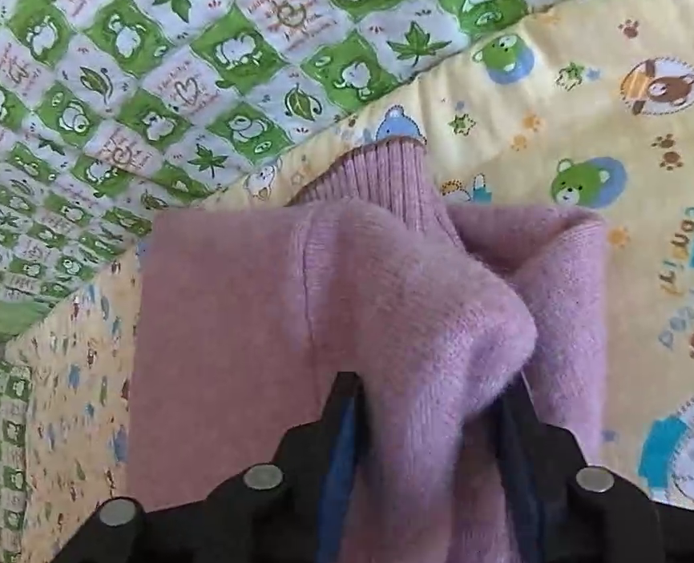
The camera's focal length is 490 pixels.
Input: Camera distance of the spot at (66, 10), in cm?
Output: 19.5 centimeters.
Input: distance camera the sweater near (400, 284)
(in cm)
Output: 11.4 centimeters.
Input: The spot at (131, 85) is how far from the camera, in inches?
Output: 9.4 inches.
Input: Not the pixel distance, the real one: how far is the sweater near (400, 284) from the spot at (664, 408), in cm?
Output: 7.6 centimeters.
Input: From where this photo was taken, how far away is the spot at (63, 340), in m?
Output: 0.486 meters.
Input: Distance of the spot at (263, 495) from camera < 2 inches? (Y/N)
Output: N.
